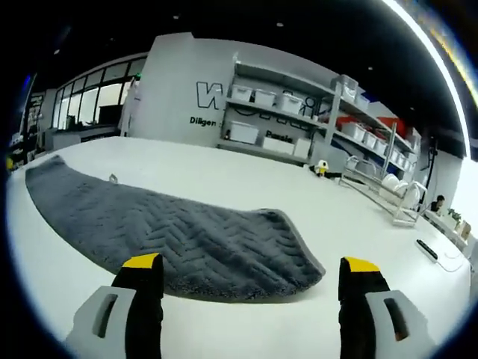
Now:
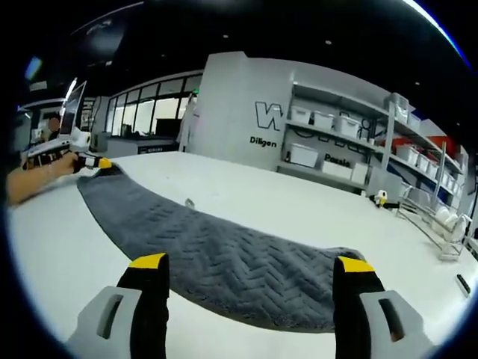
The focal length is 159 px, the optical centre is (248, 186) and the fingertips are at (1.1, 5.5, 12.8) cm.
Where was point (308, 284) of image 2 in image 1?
[213, 245]
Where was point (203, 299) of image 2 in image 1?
[105, 260]
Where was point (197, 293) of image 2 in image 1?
[100, 254]
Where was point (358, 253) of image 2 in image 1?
[281, 212]
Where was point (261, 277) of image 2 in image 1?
[161, 237]
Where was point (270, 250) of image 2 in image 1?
[178, 212]
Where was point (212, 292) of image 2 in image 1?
[111, 251]
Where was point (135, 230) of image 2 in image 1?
[62, 207]
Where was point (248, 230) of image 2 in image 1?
[160, 195]
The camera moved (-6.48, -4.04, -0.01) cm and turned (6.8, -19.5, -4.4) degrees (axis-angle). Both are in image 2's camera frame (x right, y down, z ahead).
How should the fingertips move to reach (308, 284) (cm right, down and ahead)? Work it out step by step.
In image 1: (213, 245)
Lens distortion: too large to triangulate
Depth by eye ≈ 16.5 cm
Right of the camera ≈ 7.7 cm
Down from the camera ≈ 12.6 cm
From the fingertips = (right, down, depth) - fingertips = (7.7, 12.6, 16.5) - (1.1, 5.5, 12.8) = (6.6, 7.1, 3.7) cm
Between the fingers? no
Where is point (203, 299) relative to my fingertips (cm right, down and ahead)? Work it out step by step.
In image 1: (105, 260)
Lens distortion: too large to triangulate
Depth by eye ≈ 13.3 cm
Right of the camera ≈ -4.7 cm
Down from the camera ≈ 12.0 cm
From the fingertips = (right, down, depth) - fingertips = (-4.7, 12.0, 13.3) - (1.1, 5.5, 12.8) = (-5.8, 6.5, 0.5) cm
Between the fingers? no
